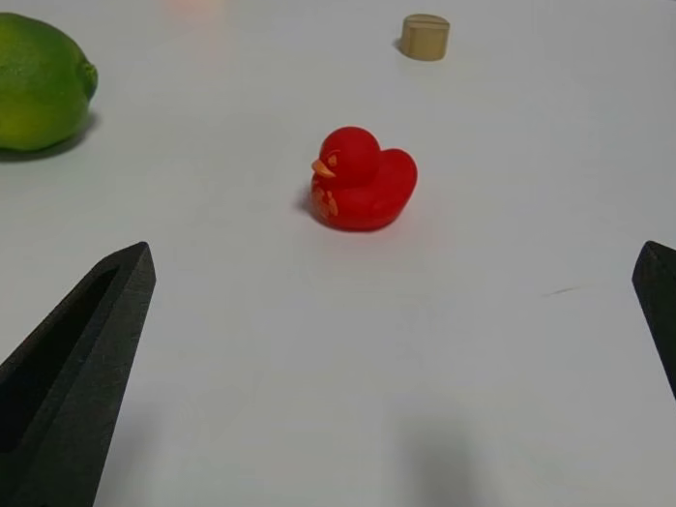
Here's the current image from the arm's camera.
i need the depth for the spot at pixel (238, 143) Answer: I'd estimate 34.3 centimeters.
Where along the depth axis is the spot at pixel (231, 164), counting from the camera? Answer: The spot at pixel (231, 164) sits about 32.7 centimeters away.
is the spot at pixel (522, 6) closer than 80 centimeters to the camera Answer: yes
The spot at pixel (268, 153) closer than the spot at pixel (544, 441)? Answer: no
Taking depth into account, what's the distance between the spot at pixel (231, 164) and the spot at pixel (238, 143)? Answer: They're about 2.1 centimeters apart.
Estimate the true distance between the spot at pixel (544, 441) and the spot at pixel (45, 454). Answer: 17.1 centimeters or so.
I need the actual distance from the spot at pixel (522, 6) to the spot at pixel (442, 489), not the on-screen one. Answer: Roughly 48.6 centimeters in a straight line.
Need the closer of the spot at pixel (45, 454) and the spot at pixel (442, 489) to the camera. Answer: The spot at pixel (45, 454) is nearer.
